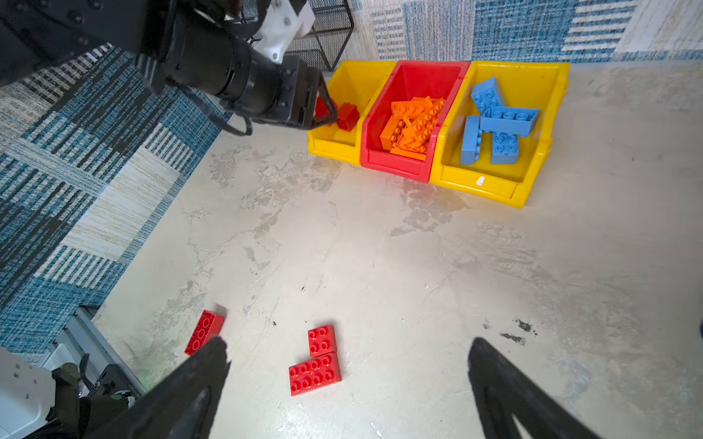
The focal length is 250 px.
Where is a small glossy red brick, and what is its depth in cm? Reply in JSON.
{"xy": [320, 336], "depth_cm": 33.3}
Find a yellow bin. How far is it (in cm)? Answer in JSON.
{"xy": [533, 83], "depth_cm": 34.3}
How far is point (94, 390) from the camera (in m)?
0.435
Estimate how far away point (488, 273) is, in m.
0.314
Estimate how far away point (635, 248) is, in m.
0.275
